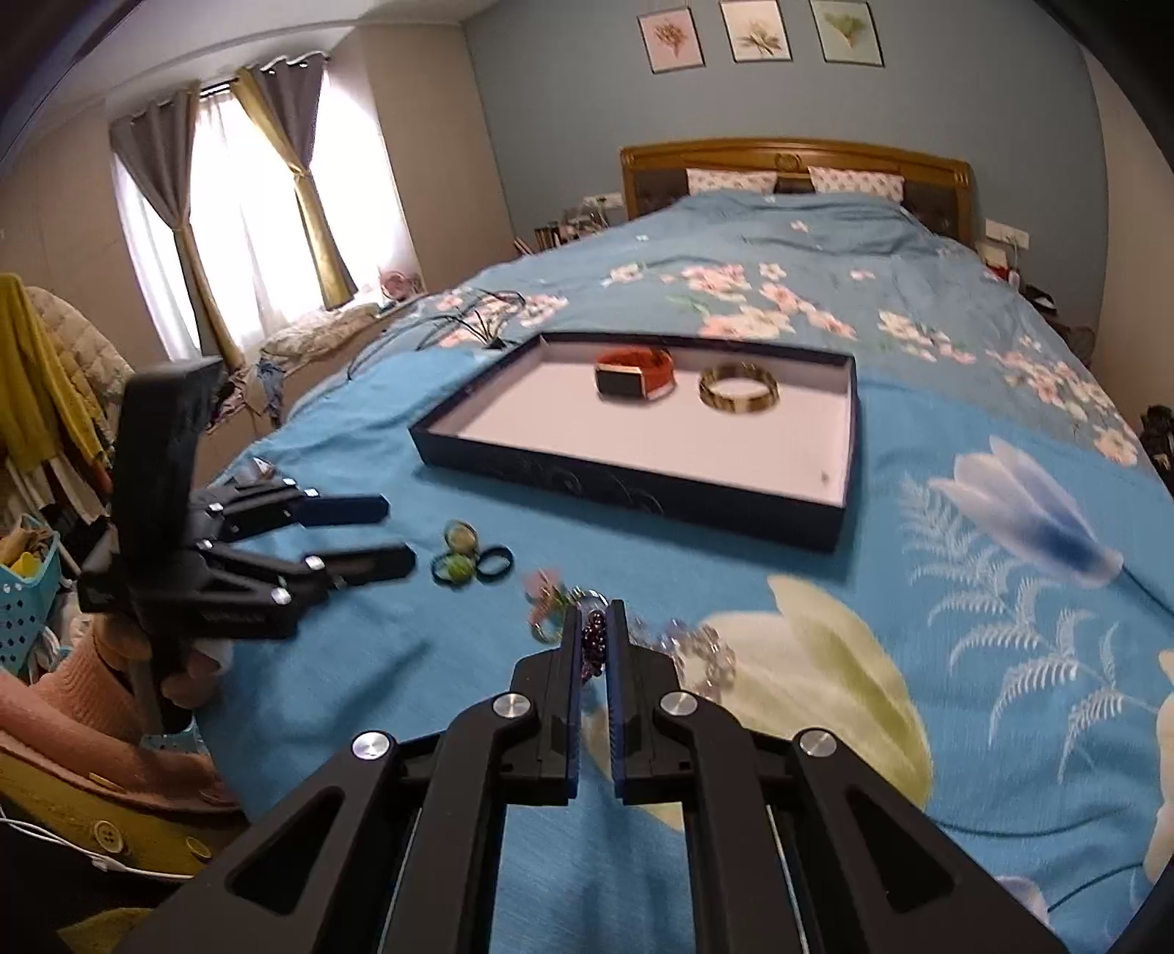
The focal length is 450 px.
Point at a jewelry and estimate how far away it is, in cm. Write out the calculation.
Location: (625, 372)
Opposite edges: (595, 373), (673, 373)
Span in the image = 673 - 595 = 78 px
True span ≈ 6.2 cm
Distance from the camera = focal length × true span / span in the image = 450 × 6.2 / 78 = 35.8 cm
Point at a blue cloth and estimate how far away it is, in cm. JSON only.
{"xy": [927, 548], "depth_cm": 18.9}
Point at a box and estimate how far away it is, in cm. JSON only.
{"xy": [772, 475], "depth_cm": 25.5}
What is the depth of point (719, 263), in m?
0.814
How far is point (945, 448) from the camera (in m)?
0.238
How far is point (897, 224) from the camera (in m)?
1.165
